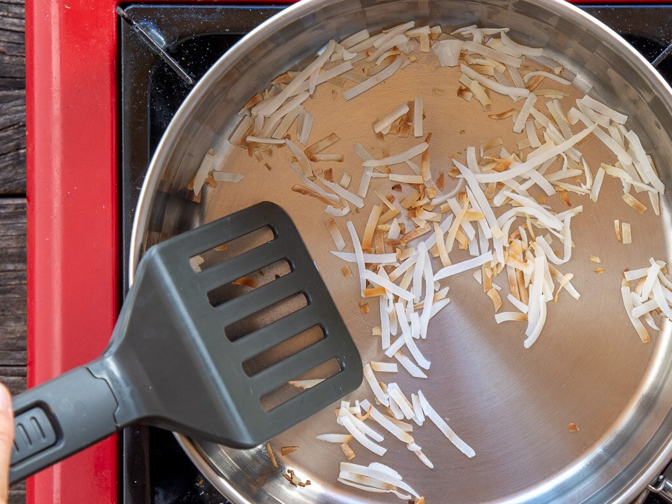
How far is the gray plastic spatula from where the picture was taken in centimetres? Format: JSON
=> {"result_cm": 30.0}
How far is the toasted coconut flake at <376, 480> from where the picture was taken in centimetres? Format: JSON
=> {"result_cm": 35.1}
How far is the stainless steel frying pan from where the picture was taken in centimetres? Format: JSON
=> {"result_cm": 35.3}
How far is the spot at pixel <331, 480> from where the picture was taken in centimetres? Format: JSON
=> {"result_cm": 35.4}
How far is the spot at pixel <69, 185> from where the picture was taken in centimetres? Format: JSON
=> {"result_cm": 32.5}
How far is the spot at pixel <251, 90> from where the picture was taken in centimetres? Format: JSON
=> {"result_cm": 34.0}
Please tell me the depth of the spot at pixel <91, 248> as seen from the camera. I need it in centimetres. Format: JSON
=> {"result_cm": 32.6}
